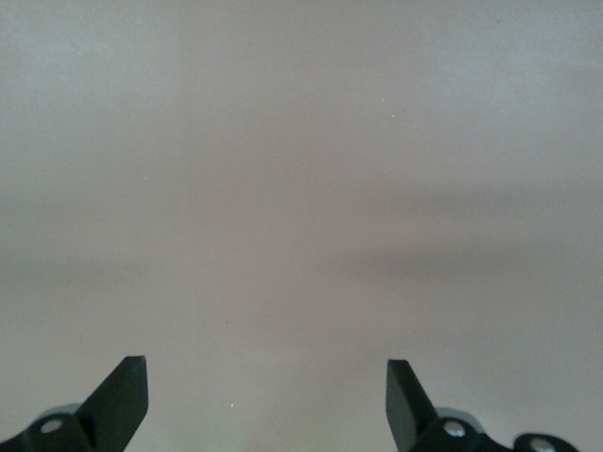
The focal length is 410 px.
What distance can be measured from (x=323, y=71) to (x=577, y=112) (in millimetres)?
331

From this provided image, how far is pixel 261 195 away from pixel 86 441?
17.19 inches

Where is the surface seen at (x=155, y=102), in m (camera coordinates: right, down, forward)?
(-0.180, -0.152, 0.498)

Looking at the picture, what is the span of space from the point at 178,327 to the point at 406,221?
0.35 m

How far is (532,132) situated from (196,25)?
442 millimetres

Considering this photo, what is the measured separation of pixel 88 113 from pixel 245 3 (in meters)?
0.23

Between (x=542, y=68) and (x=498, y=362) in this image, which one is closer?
(x=542, y=68)

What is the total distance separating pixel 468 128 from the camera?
1.714 ft

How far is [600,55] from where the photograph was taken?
0.51 meters

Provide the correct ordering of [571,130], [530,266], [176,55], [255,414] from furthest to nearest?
[255,414]
[530,266]
[571,130]
[176,55]

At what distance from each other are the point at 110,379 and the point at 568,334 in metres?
0.66

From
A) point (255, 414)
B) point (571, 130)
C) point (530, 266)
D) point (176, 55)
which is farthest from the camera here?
point (255, 414)

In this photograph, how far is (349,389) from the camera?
0.61m

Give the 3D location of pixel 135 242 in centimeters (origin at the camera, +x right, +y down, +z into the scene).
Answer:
(-22.1, 2.2, 54.1)

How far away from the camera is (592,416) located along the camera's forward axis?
633 mm

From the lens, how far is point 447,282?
57.2cm

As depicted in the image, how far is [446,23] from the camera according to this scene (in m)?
0.49

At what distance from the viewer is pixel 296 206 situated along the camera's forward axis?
539mm

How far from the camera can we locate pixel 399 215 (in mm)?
547

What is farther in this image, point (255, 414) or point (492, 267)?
point (255, 414)

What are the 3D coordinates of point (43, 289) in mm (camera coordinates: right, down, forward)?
(-352, 87, 552)

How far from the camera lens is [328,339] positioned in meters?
0.59

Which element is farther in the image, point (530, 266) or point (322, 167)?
point (530, 266)
